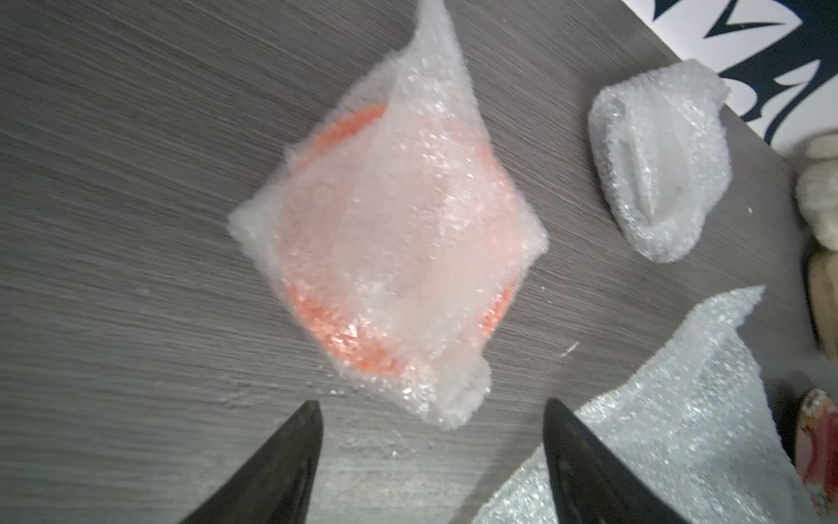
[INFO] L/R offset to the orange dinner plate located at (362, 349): Left: 3.0 cm
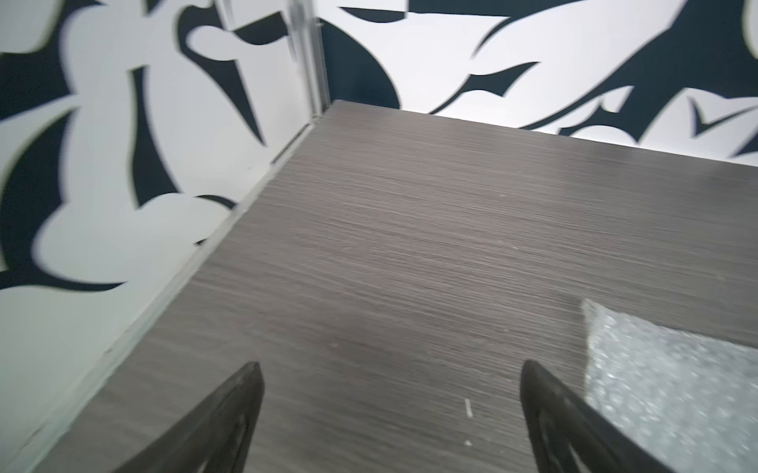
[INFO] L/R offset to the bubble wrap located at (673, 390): Right: 20.1 cm
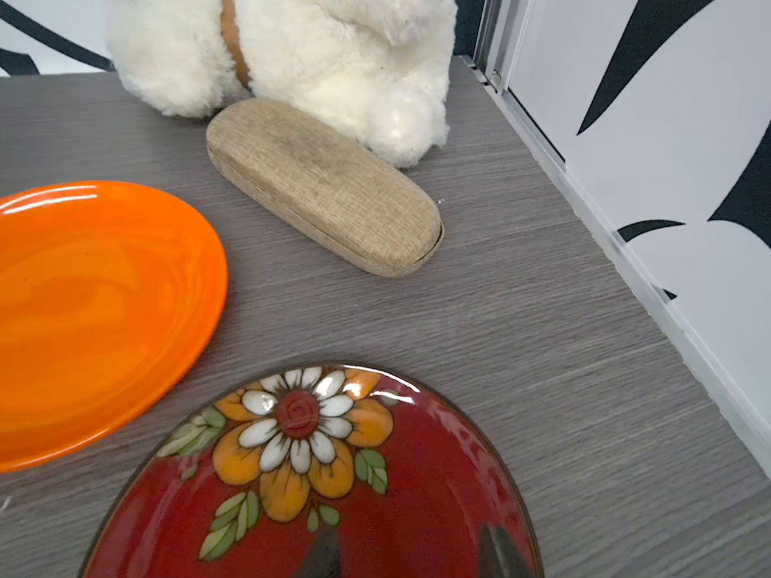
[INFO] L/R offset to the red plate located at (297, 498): Left: 5.3 cm
